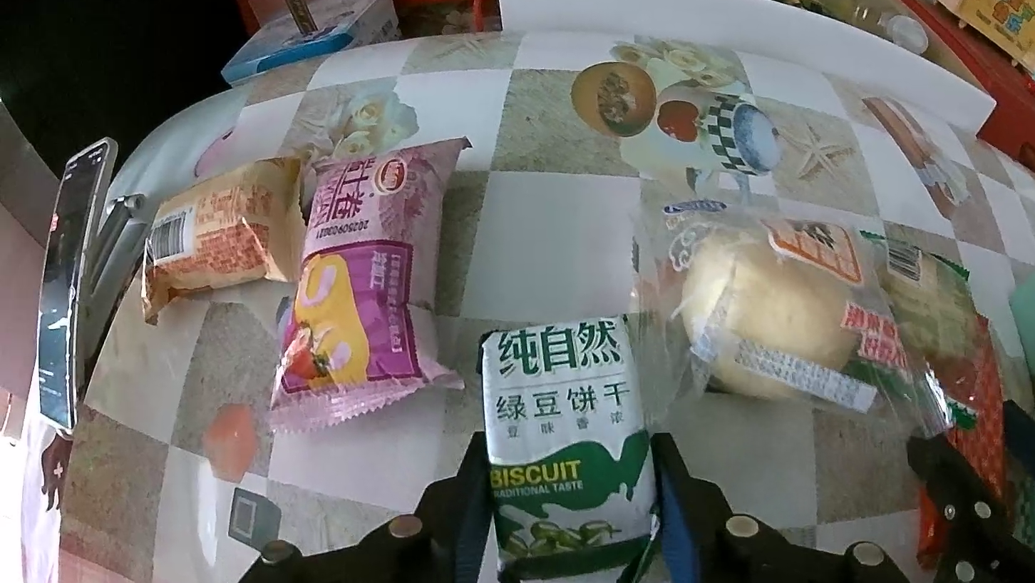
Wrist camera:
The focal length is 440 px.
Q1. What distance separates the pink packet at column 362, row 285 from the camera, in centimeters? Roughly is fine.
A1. About 11 cm

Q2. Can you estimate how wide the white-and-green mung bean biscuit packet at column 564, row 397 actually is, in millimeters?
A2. About 39 mm

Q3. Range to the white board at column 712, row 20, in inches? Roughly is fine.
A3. About 8 in

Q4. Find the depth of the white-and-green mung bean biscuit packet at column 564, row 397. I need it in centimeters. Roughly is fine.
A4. About 11 cm

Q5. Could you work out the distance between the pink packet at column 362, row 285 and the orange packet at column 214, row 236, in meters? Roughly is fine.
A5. About 0.08 m

